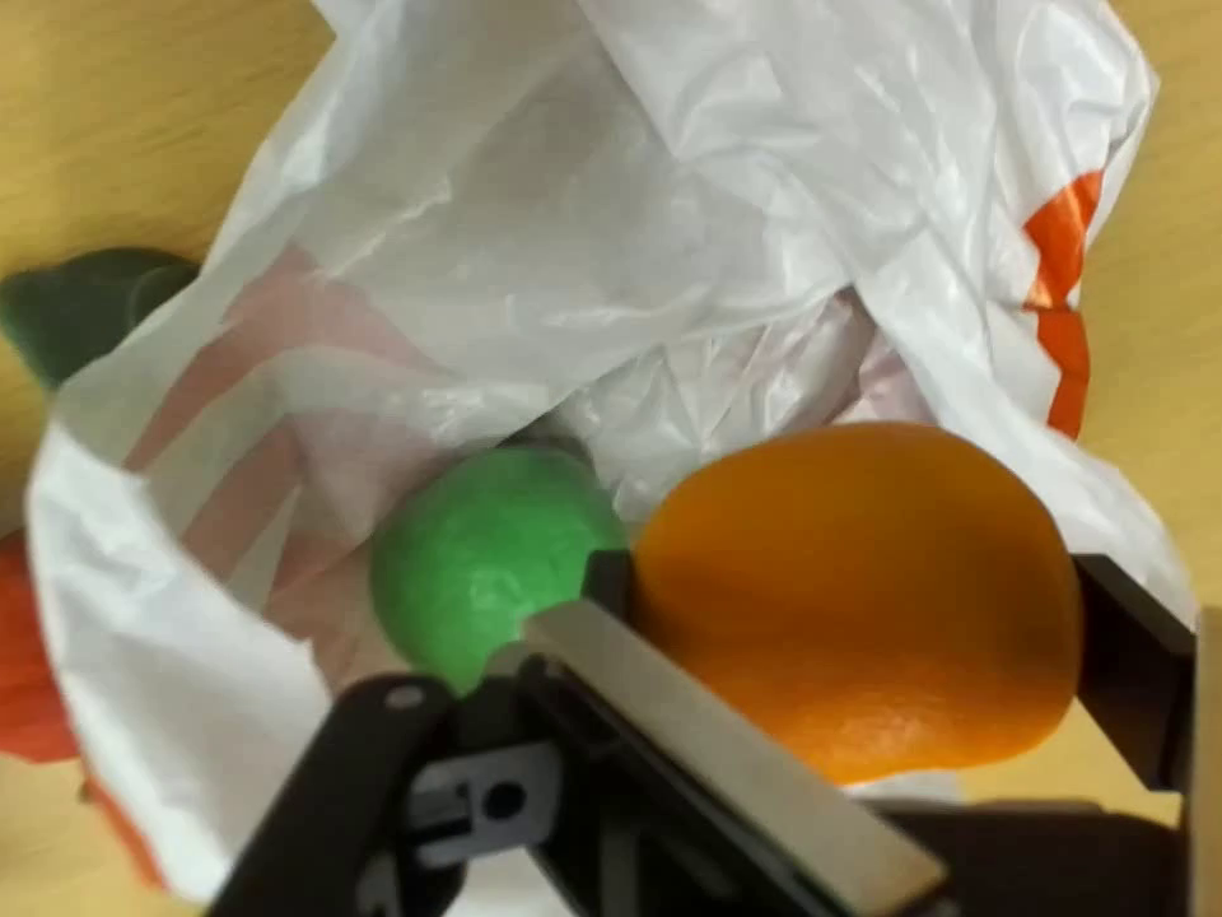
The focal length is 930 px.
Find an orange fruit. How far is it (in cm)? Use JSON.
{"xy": [859, 581], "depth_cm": 13.0}
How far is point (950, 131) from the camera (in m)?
0.22
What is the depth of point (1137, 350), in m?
0.34
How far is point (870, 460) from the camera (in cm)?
14.3
